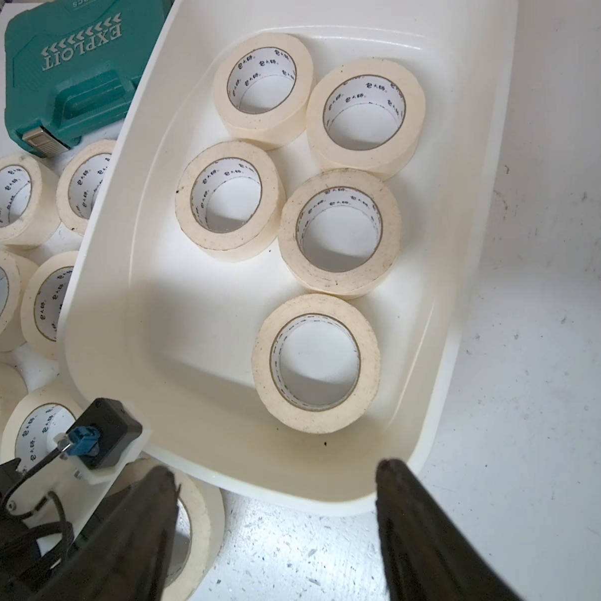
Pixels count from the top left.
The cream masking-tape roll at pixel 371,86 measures 12 centimeters across.
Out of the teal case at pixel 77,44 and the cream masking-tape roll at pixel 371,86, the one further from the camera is the teal case.
